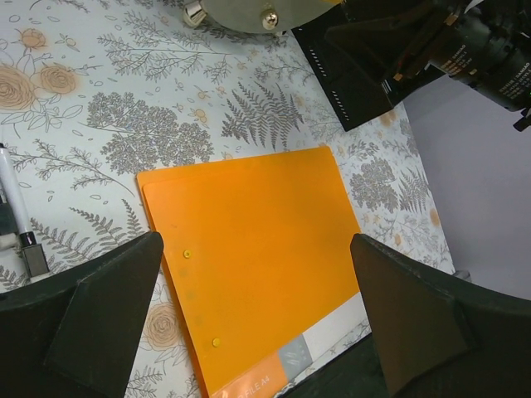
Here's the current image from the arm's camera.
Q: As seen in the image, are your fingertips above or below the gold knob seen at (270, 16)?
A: The fingertips appear below the gold knob seen at (270, 16) in the image.
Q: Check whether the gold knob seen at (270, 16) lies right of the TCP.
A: Yes.
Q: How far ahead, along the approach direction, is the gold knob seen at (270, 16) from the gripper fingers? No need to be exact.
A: Looks like 34 centimetres.
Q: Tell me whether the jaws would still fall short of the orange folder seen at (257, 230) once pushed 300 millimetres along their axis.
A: No.
